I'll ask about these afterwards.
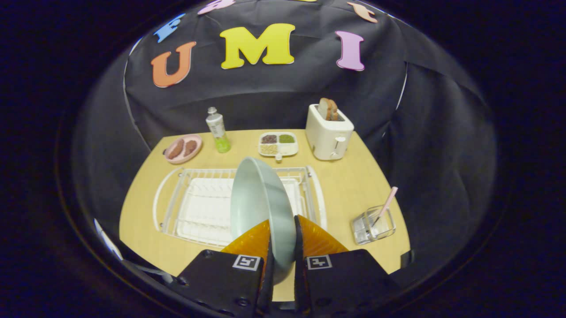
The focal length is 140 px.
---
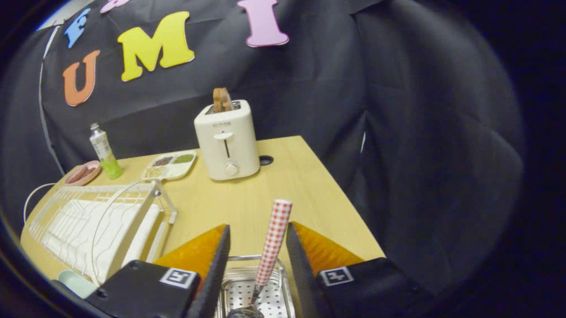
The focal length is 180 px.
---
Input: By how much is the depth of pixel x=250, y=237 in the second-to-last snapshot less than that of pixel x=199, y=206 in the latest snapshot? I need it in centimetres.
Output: 22.2 cm
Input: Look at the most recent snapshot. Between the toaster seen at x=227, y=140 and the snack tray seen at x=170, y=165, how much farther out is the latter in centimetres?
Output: 11.8 cm
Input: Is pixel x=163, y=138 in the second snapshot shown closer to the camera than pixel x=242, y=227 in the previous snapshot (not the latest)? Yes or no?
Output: no
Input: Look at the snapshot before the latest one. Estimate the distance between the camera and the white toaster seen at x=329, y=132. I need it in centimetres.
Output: 44.3 cm
